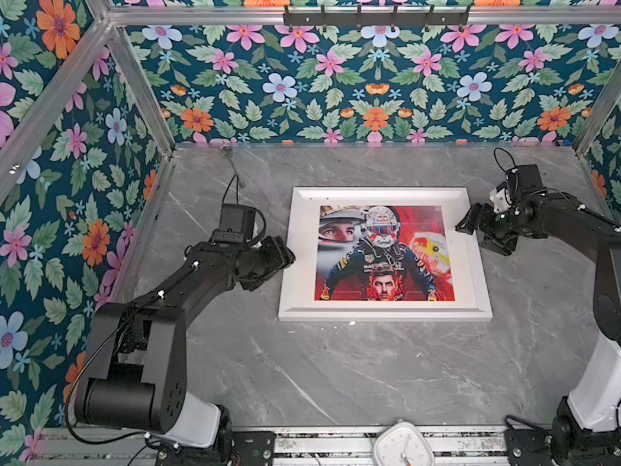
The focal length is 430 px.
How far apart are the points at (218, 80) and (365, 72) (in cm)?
37.0
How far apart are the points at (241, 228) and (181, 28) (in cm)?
52.5
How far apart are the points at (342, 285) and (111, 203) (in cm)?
56.8
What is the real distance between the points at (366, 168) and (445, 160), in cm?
22.1
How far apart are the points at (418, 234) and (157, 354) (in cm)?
68.5
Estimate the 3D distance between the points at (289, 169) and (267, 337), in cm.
45.2
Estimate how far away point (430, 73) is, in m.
1.089
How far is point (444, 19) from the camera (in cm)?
93.1
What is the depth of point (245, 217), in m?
0.761
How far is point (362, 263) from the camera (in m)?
0.980
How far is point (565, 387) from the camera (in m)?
0.820
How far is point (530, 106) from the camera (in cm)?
115.4
